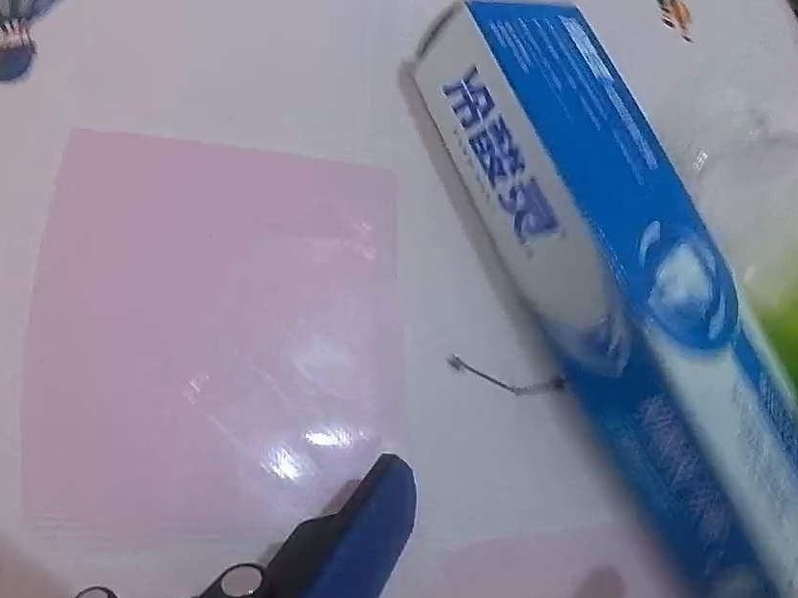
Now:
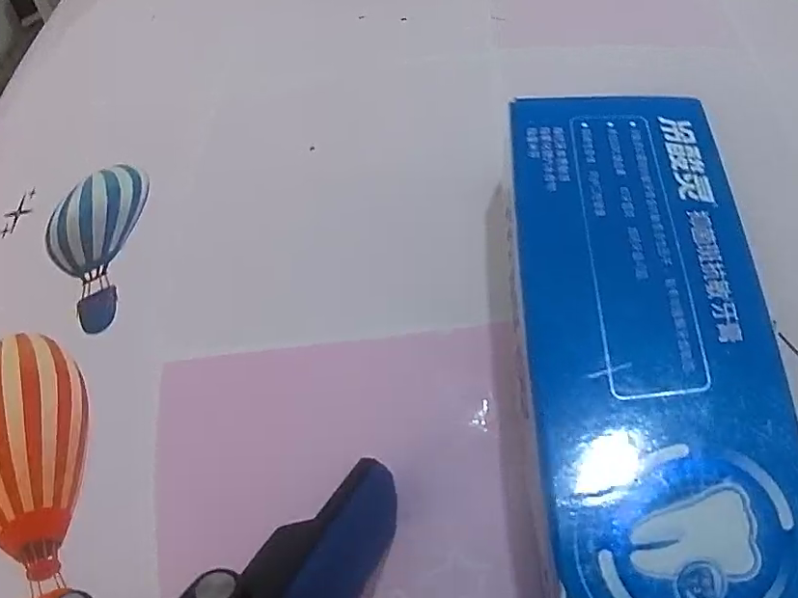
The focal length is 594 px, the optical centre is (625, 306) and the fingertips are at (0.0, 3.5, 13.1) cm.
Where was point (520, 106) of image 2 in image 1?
[475, 3]
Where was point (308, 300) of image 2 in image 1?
[223, 104]
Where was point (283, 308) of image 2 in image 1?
[198, 104]
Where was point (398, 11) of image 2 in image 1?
out of view
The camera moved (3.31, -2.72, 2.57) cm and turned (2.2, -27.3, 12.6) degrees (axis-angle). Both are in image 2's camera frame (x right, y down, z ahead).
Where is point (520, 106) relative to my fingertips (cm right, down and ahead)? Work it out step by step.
Same point in image 1: (475, 3)
Lens distortion: too large to triangulate
Depth ≈ 12.5 cm
Right of the camera ≈ -2.3 cm
Down from the camera ≈ -4.4 cm
Offset = (right, down, depth) − fingertips = (-2.3, -4.4, 12.5) − (0.0, 3.5, 13.1) = (-2.3, -7.9, -0.6) cm
Between the fingers? no
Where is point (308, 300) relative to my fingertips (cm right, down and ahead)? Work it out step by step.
Same point in image 1: (223, 104)
Lens distortion: too large to triangulate
Depth ≈ 12.9 cm
Right of the camera ≈ -7.7 cm
Down from the camera ≈ -0.1 cm
Offset = (right, down, depth) − fingertips = (-7.7, -0.1, 12.9) − (0.0, 3.5, 13.1) = (-7.7, -3.6, -0.2) cm
Between the fingers? no
